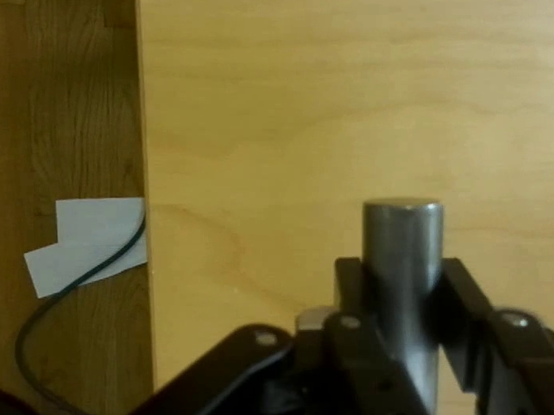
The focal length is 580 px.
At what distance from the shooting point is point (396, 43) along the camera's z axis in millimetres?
233

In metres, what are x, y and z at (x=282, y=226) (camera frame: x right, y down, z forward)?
(0.002, 0.007, 0.223)

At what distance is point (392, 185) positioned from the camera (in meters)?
0.232

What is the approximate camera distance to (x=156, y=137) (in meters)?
0.215

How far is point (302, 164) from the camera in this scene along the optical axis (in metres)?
0.225

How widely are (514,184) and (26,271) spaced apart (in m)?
0.814

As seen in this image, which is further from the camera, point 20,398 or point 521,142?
point 20,398

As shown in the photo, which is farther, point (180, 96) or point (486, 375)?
point (180, 96)

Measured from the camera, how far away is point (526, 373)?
0.099 meters

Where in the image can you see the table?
[278, 98]

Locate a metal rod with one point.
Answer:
(404, 227)

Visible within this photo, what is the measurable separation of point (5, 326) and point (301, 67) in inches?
32.10

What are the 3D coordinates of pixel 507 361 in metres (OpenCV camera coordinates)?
(0.044, 0.029, 0.107)

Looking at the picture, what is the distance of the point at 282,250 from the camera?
22.3 cm

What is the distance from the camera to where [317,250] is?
225mm

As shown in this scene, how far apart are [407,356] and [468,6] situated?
0.512 ft

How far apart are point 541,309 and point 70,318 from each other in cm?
79.8

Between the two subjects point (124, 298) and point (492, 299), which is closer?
point (492, 299)

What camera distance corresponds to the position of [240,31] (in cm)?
22.2
